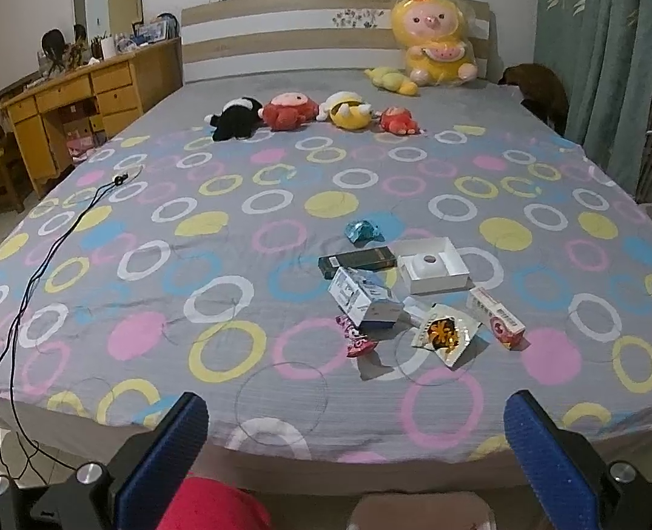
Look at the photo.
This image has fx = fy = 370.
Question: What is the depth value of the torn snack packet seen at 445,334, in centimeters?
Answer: 45.0 centimeters

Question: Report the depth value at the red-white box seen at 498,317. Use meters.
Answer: 0.455 meters

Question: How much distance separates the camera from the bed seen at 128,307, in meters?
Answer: 0.546 meters

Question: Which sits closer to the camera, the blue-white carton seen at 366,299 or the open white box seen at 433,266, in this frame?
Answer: the blue-white carton

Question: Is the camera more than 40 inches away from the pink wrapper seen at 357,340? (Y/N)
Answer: N

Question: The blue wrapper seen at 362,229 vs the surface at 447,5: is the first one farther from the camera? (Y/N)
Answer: N

